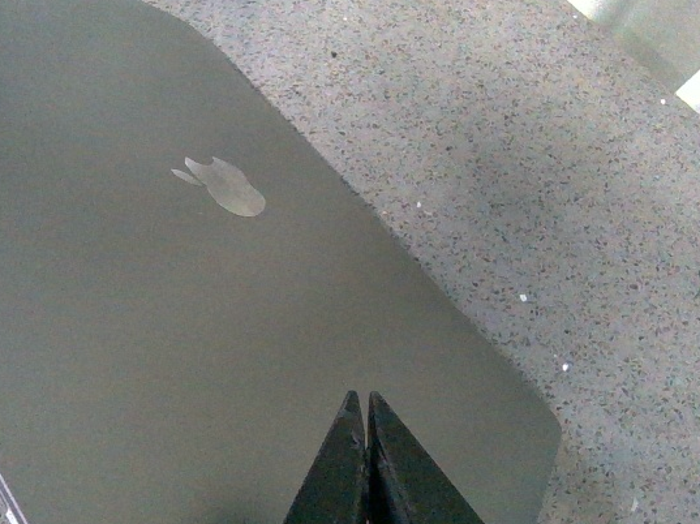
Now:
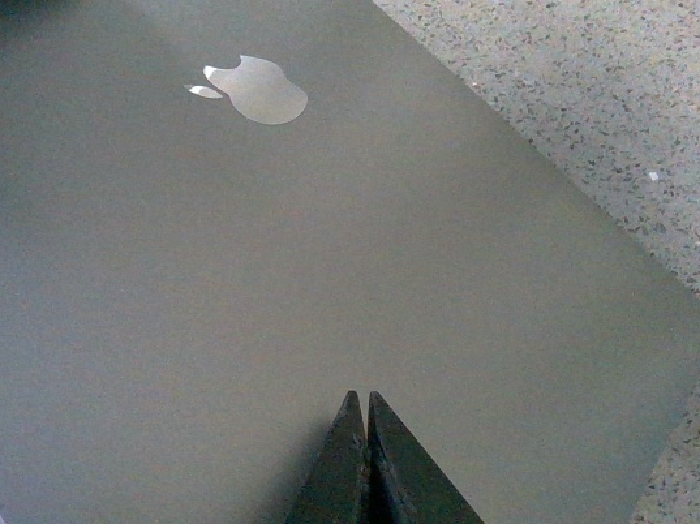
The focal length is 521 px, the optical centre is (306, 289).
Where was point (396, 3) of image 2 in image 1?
[324, 138]
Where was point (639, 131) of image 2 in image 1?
[514, 259]
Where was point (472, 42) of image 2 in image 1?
[384, 176]
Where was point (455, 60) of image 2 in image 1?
[370, 191]
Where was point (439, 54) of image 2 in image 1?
[357, 184]
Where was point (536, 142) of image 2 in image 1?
[431, 265]
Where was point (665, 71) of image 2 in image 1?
[536, 209]
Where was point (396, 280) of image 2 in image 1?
[291, 406]
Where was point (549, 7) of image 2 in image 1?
[448, 149]
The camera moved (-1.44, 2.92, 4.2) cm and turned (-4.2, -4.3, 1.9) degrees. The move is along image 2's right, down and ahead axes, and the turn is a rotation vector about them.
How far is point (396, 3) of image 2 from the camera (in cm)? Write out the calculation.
In image 1: (324, 138)
Lens distortion: small
Corrected for the turn = (324, 138) rotated by (4.2, 4.3, -1.9) degrees = (358, 94)
Shift in y = 94 − 3 = 91 px
Pixels from centre = 94 − 289 = -195 px
Depth = (focal length × move down − pixels from centre × move ahead) / shift = (521 × 2.92 − (-195) × 4.2) / 91 = (1521.32 − (-819)) / 91 = 2340.32 / 91 = 25.7 cm
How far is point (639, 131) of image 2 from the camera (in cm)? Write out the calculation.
In image 1: (514, 259)
Lens distortion: small
Corrected for the turn = (514, 259) rotated by (4.2, 4.3, -1.9) degrees = (561, 211)
Shift in y = 211 − 131 = 80 px
Pixels from centre = 211 − 289 = -78 px
Depth = (focal length × move down − pixels from centre × move ahead) / shift = (521 × 2.92 − (-78) × 4.2) / 80 = (1521.32 − (-327.6)) / 80 = 1848.92 / 80 = 23.1 cm
